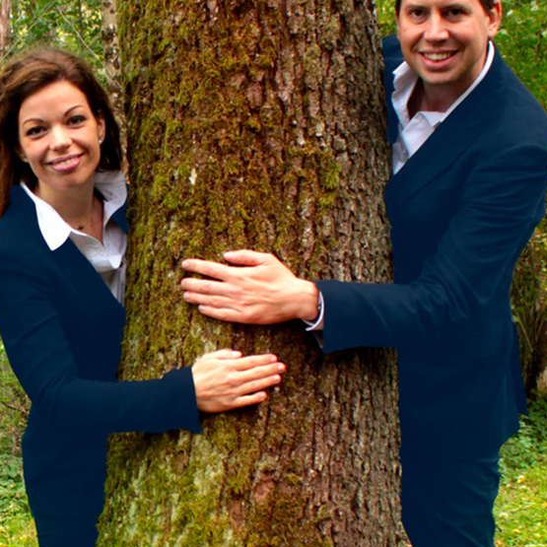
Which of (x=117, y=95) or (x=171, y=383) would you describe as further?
(x=117, y=95)

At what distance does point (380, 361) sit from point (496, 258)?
1.40 feet

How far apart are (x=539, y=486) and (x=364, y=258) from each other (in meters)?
7.90

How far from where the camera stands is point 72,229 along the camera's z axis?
2.25 metres

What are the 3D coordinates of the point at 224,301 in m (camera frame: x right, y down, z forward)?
(-0.12, 0.07, 1.89)

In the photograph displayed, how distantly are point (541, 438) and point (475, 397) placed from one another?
1124cm

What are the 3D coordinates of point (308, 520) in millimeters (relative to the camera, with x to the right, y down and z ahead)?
(88, 614, 1875)

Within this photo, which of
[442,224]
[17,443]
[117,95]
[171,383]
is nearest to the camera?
[171,383]

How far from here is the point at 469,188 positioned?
6.78 ft

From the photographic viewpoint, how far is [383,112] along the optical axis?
2227 mm

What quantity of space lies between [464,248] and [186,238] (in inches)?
29.3

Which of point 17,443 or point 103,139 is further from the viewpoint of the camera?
point 17,443

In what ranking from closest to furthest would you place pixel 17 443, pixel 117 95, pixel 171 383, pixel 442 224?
pixel 171 383, pixel 442 224, pixel 117 95, pixel 17 443

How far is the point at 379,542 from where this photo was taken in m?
2.04

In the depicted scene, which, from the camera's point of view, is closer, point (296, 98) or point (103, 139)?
point (296, 98)

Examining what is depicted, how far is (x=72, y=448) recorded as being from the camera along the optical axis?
233 centimetres

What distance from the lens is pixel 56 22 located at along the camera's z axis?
10922 mm

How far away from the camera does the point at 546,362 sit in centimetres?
1516

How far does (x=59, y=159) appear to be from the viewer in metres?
2.23

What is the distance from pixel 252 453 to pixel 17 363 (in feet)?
2.33

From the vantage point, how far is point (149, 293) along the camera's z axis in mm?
2087

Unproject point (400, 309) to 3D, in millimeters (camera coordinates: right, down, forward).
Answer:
(321, 92, 1900)

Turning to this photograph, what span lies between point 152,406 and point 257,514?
1.21ft
